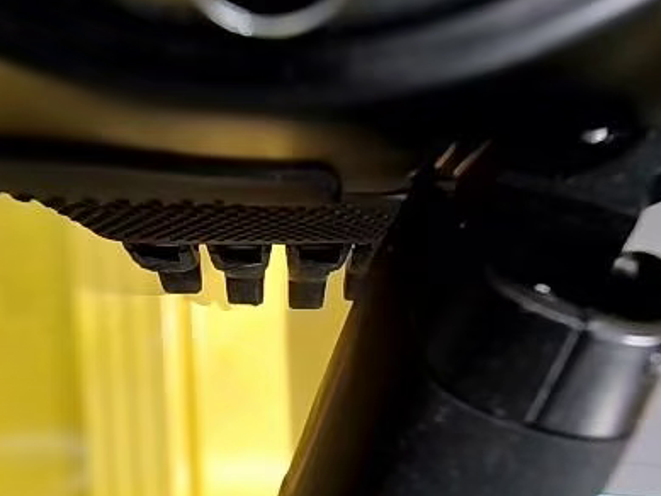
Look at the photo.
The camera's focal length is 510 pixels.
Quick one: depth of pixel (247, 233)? 0.093 meters
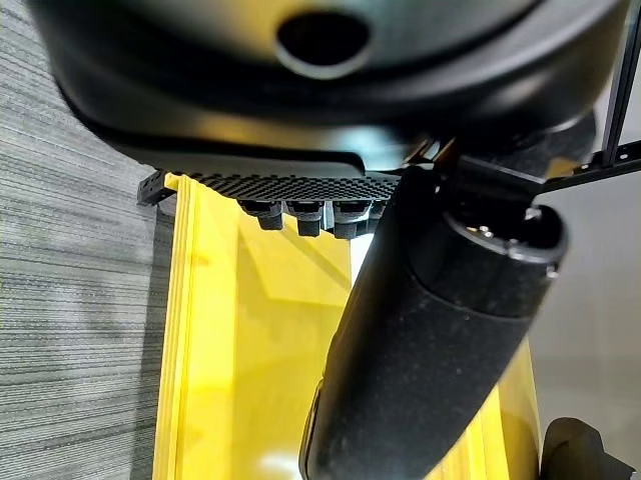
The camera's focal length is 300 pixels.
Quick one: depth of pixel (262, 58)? 0.044 meters
